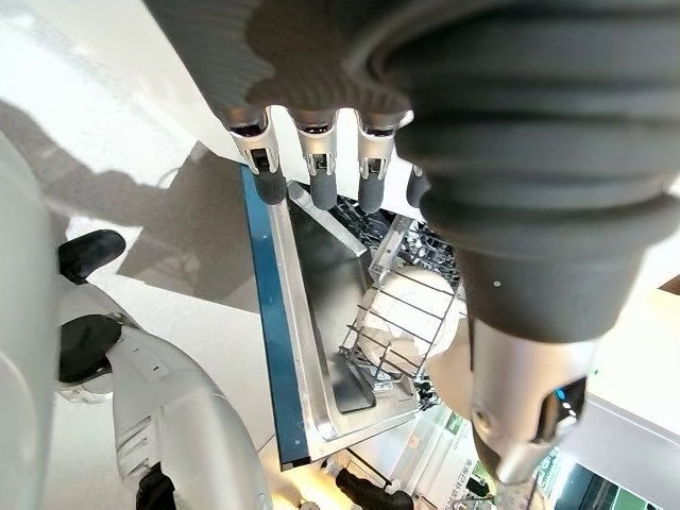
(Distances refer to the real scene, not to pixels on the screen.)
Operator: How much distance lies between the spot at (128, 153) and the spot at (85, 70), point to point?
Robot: Looks like 5.6 inches.
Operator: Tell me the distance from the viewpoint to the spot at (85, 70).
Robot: Maybe 22.3 inches.
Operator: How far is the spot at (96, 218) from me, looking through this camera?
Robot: 25.7 inches from the camera.
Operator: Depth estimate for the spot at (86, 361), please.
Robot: About 14.3 inches from the camera.
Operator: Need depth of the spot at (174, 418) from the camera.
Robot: It's roughly 11.1 inches from the lens.
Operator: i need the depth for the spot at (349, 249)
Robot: The camera is 37.4 inches from the spot at (349, 249).
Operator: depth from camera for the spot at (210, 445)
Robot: Approximately 10.5 inches.
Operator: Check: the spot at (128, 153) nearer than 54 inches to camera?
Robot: yes
